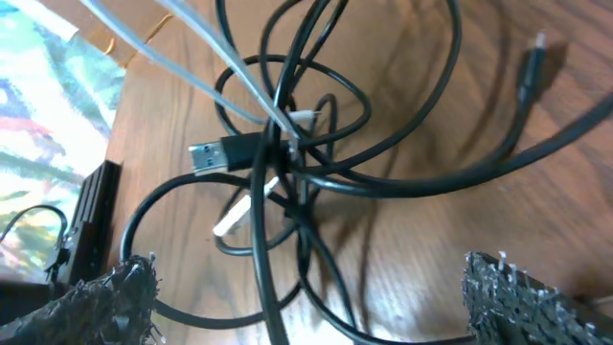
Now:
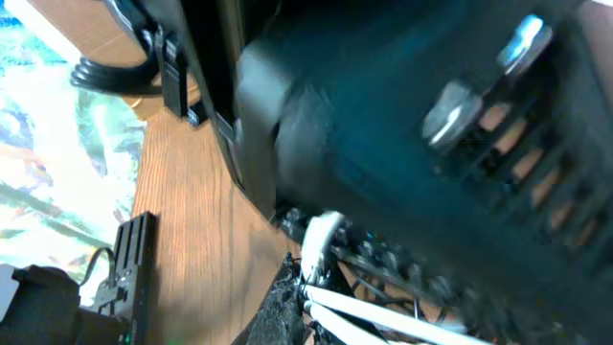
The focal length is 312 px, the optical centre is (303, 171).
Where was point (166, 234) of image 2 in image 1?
[125, 183]
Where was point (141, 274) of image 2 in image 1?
[91, 232]
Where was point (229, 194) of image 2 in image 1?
[183, 122]
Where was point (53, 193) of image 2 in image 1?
[69, 162]
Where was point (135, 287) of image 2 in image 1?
[77, 247]
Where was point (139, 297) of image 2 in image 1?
[86, 258]
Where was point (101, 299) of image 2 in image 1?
[48, 264]
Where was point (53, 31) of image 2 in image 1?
out of view
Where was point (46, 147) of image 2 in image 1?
[42, 114]
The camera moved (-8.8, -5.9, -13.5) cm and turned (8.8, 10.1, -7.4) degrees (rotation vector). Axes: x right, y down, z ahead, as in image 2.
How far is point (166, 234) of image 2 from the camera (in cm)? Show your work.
In image 1: (125, 183)
Lens distortion: small
With the camera's turn undone = (125, 183) rotated by (-8.8, -10.1, 7.4) degrees = (37, 206)
Shift in x = 37 - 166 = -129 px
Pixels from centre = 37 - 303 = -266 px
Depth = (focal length · move right - pixels from centre · move ahead) / shift = (312 · (-8.8) - (-266) · (-13.5)) / (-129) = (-2745.6 - 3591) / (-129) = -6336.6 / (-129) = 49.1 cm
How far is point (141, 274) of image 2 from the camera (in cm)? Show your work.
In image 1: (91, 232)
Lens distortion: small
With the camera's turn undone = (91, 232) rotated by (-8.8, -10.1, 7.4) degrees = (-24, 260)
Shift in x = -24 - 141 = -165 px
Pixels from centre = -24 - 303 = -327 px
Depth = (focal length · move right - pixels from centre · move ahead) / shift = (312 · (-8.8) - (-327) · (-13.5)) / (-165) = (-2745.6 - 4414.5) / (-165) = -7160.1 / (-165) = 43.4 cm
